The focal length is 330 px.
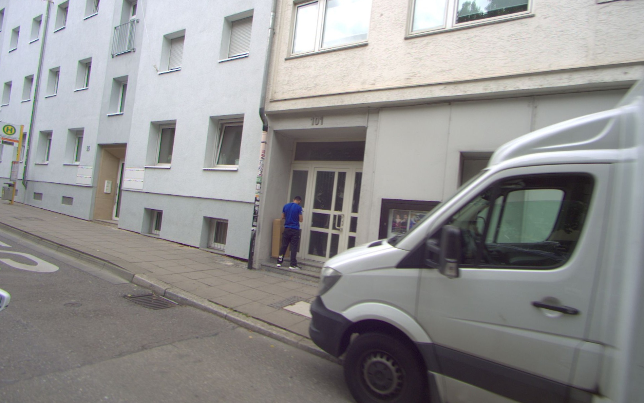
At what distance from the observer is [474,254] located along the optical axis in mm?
2461

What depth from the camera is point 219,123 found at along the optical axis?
9.67 metres

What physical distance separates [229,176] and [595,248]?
790 centimetres

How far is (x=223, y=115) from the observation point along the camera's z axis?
9.12 metres

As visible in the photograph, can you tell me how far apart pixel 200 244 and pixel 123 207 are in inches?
158

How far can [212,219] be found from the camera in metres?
9.32

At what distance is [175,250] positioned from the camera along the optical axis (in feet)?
27.8

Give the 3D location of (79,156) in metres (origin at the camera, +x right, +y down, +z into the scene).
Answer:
(-10.19, -1.80, 14.17)

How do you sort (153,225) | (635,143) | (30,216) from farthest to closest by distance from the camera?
(30,216) → (153,225) → (635,143)

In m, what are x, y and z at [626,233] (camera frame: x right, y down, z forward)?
(1.87, 0.19, 2.04)

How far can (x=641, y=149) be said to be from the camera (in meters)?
2.08

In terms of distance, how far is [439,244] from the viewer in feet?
8.42

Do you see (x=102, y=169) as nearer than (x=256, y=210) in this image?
No

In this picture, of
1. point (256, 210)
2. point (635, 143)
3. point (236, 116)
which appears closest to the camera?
point (635, 143)

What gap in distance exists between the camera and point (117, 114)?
11.9 meters

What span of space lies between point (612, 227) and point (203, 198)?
878 centimetres

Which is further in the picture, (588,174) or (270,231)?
(270,231)

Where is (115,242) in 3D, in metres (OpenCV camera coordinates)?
(-5.33, 1.02, 8.68)

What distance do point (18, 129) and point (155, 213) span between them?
31.2 feet

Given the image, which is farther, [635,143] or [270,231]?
[270,231]

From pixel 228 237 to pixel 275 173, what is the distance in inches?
83.1

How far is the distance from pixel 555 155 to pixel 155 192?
1050 centimetres

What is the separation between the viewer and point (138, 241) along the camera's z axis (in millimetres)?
9302
